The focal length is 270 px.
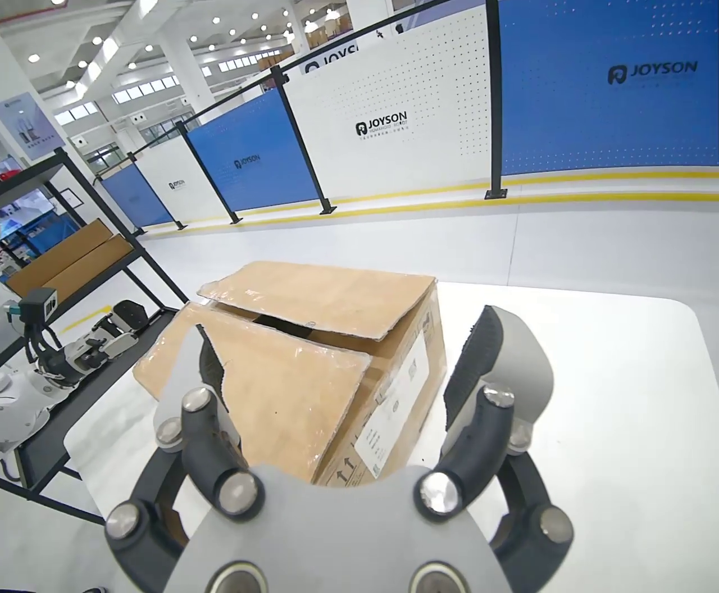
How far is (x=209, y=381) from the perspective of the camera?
0.092m

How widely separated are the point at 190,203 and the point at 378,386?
4120 mm

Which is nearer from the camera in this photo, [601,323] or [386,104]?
[601,323]

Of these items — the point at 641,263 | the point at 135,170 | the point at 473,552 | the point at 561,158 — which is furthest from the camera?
the point at 135,170

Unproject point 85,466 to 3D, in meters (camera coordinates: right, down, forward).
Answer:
(-0.474, 0.299, 0.460)

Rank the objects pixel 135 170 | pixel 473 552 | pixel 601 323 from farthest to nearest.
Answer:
pixel 135 170 > pixel 601 323 > pixel 473 552

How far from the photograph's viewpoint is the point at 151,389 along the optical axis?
0.993 feet

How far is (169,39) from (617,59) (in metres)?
5.621

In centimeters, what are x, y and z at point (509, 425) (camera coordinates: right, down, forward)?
(4.3, 3.4, 7.3)

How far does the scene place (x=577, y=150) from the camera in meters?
1.561

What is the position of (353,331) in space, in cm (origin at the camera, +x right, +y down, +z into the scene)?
(0.2, 2.9, 23.1)

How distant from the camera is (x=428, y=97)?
5.576 feet

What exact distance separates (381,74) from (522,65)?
2.760 ft

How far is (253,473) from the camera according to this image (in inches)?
2.38

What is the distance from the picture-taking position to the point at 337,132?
6.975ft

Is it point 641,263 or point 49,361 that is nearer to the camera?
point 49,361

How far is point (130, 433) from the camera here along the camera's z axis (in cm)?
48.9

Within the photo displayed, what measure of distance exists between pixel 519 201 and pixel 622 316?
176.3 centimetres

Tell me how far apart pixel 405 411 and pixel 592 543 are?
191 millimetres

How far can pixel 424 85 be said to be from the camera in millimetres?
1655

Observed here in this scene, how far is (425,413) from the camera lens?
1.068ft

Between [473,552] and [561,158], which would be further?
[561,158]

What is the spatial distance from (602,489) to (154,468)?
1.162 ft
